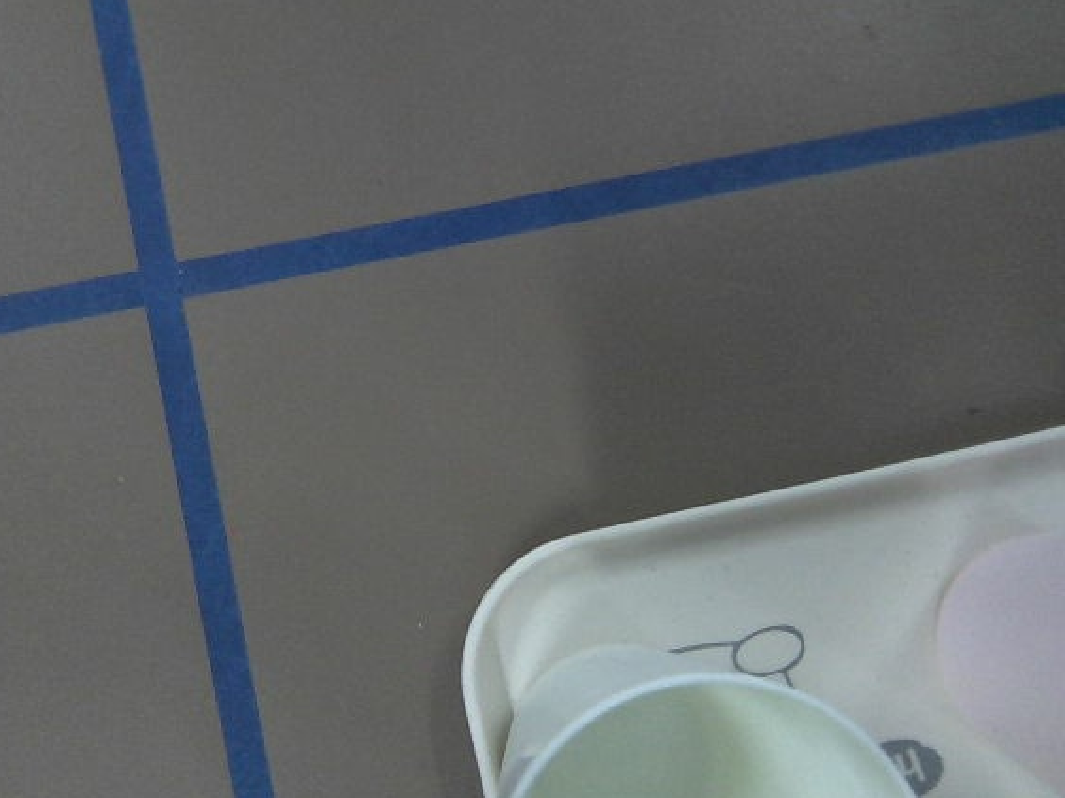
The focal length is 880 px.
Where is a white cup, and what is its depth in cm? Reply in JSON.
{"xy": [690, 768], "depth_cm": 22.5}
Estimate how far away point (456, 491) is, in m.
0.231
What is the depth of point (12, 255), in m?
0.232
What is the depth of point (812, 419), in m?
0.235
